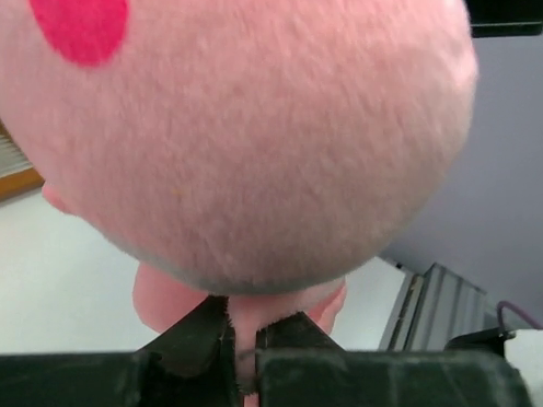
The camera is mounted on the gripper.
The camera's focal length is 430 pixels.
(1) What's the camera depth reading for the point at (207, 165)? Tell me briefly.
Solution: Close to 6.6 cm.
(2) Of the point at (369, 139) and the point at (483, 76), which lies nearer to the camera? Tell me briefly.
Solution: Looks like the point at (369, 139).
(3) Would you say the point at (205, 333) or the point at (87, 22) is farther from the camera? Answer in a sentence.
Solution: The point at (205, 333) is deeper.
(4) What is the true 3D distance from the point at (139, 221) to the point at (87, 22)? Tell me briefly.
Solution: Best guess: 3.1 cm.
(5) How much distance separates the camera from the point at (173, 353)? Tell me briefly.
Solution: Depth: 7.5 cm.
